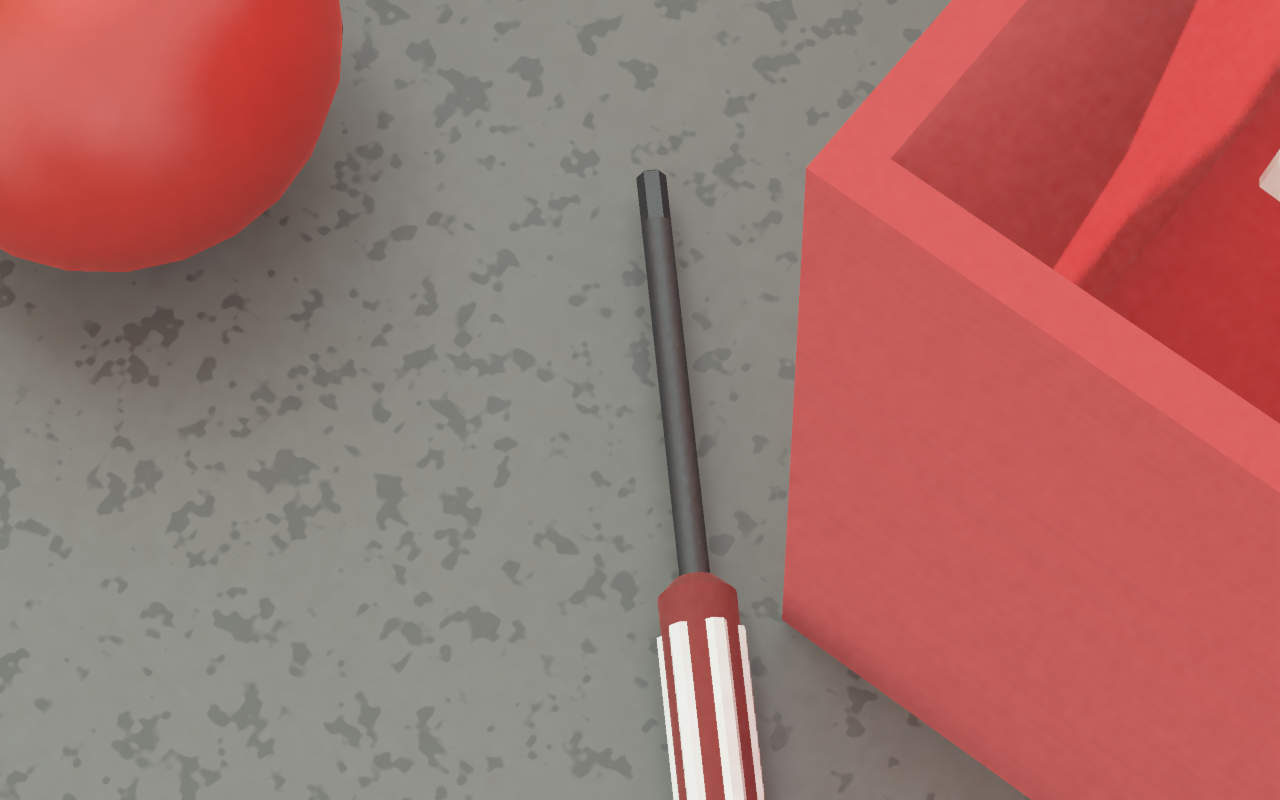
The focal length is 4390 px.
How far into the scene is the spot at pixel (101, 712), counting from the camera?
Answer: around 76.4 cm
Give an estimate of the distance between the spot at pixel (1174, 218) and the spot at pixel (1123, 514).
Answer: around 17.4 cm
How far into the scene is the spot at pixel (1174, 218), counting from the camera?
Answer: around 79.9 cm
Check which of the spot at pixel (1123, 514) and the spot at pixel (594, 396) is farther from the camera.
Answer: the spot at pixel (594, 396)
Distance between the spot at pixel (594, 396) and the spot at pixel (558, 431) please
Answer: around 0.9 cm
